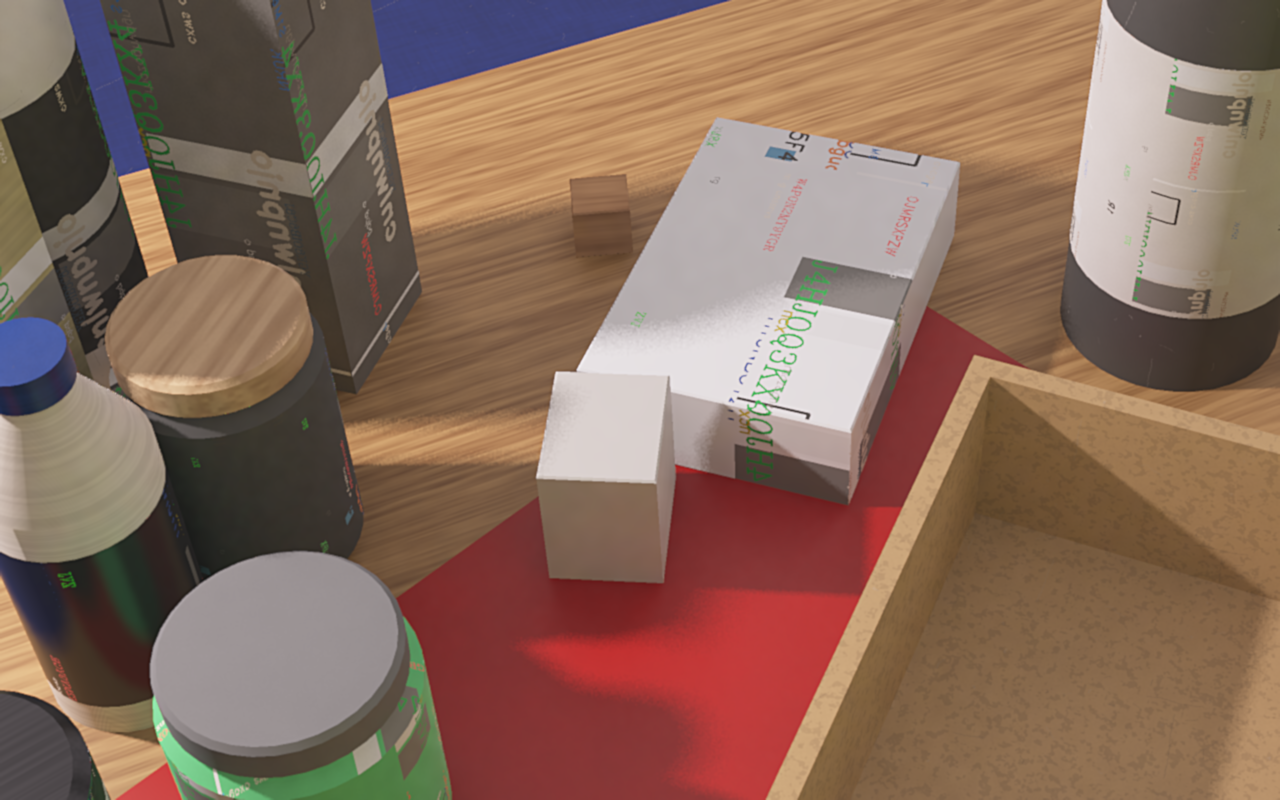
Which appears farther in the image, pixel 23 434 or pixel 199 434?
pixel 199 434

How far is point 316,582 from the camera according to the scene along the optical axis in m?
0.596

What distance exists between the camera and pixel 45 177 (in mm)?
699

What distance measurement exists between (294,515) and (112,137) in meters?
1.352

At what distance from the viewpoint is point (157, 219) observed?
0.875 metres

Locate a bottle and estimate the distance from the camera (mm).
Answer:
(85, 530), 605 mm

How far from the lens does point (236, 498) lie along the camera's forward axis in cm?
66.6

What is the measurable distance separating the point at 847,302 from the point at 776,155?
0.314 feet

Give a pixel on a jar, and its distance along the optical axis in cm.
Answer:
(239,409), 64.3 cm

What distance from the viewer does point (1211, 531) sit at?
678mm

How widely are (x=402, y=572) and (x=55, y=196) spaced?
7.38 inches

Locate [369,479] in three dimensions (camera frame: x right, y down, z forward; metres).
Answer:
(-0.106, 0.031, 0.756)

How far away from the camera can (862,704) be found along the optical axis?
613 mm

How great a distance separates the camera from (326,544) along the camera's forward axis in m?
0.704

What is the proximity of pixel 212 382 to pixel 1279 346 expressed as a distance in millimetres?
426

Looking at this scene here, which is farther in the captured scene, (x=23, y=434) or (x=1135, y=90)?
(x=1135, y=90)

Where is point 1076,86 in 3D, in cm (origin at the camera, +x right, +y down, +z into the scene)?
(20.5, -14.7, 90.9)

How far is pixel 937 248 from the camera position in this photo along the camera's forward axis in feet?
2.631

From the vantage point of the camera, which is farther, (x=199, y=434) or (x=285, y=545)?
(x=285, y=545)
